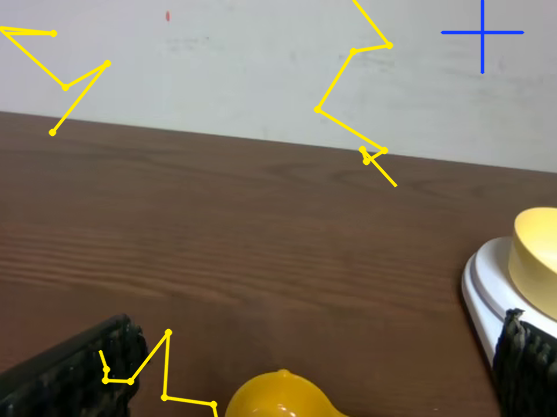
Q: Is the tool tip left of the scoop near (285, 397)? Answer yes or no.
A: no
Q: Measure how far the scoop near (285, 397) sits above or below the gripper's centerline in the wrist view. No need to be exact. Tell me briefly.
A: Should be 13 centimetres down.
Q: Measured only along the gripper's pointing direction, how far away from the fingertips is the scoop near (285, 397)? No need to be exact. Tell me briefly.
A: 8 centimetres in the pointing direction.
